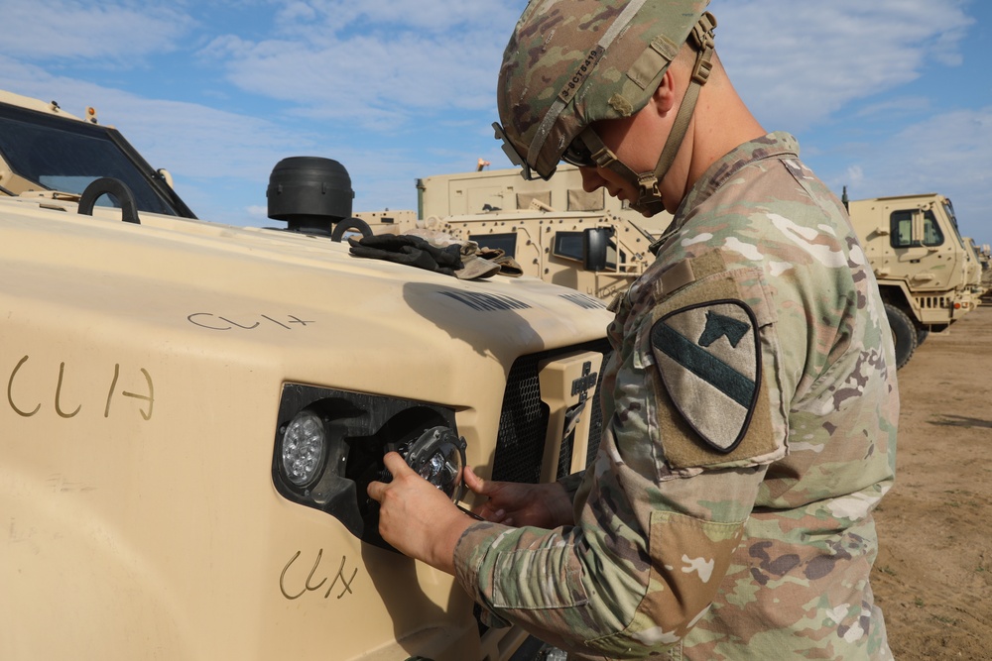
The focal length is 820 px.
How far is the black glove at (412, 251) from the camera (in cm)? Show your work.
Edges: (348, 241), (462, 264)
Real size ≈ 35.1 cm
Apparent size = √((462 − 348)² + (264 − 241)²) = 116 px
Distance = focal length × real size ÷ apparent size = 820 × 35.1 ÷ 116 = 248.1 cm
